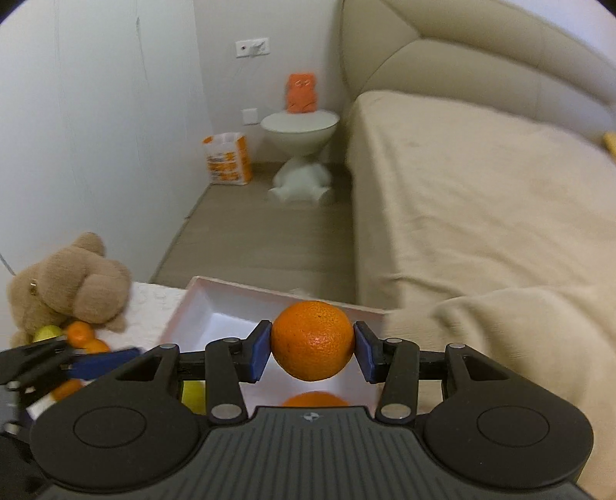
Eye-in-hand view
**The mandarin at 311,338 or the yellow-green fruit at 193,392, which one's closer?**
The mandarin

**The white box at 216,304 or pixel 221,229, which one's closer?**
The white box at 216,304

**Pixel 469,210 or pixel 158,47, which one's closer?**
Pixel 469,210

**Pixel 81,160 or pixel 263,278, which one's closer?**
Pixel 81,160

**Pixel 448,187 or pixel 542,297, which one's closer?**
Pixel 542,297

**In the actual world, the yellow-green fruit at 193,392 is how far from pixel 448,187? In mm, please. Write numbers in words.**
Four hundred eighty-nine millimetres

